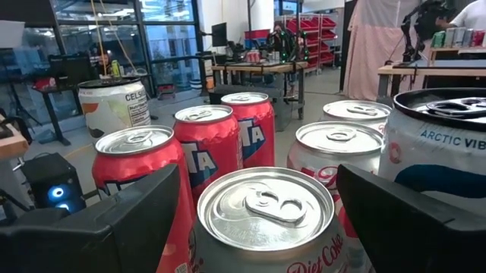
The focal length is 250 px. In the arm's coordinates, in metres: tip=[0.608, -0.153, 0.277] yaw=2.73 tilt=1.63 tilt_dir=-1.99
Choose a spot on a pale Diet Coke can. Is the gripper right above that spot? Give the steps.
Pale Diet Coke can: pixel (332, 143)
Spot straight below the gripper: (265, 184)
Offset right in the image: about 0.044 m
Offset up in the image: about 0.040 m
Image right, in the arm's axes = (cos(yaw), sin(yaw)) = (cos(2.73), sin(2.73)) = (-0.916, 0.400)
Image up, in the arm's axes = (-sin(yaw), cos(yaw)) = (-0.400, -0.916)
Move = offset right * image right + offset up * image up = 0.044 * (-0.916, 0.400) + 0.040 * (-0.400, -0.916) = (-0.056, -0.019) m
Goal = tip + move = (0.608, -0.153) + (-0.056, -0.019) = (0.552, -0.172) m
Distance to move = sqrt((-0.056)^2 + (-0.019)^2) = 0.059 m
Lined up (within 0.02 m)? 0.059 >= 0.02, so no
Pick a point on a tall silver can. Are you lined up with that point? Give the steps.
Tall silver can: pixel (367, 113)
Spot straight below the gripper: (265, 184)
Offset right in the image: about 0.089 m
Offset up in the image: about 0.091 m
Image right, in the arm's axes = (cos(yaw), sin(yaw)) = (cos(2.73), sin(2.73)) = (-0.916, 0.400)
Image up, in the arm's axes = (-sin(yaw), cos(yaw)) = (-0.400, -0.916)
Move = offset right * image right + offset up * image up = 0.089 * (-0.916, 0.400) + 0.091 * (-0.400, -0.916) = (-0.118, -0.048) m
Goal = tip + move = (0.608, -0.153) + (-0.118, -0.048) = (0.490, -0.201) m
Distance to move = sqrt((-0.118)^2 + (-0.048)^2) = 0.127 m
Lined up (within 0.02 m)? 0.127 >= 0.02, so no
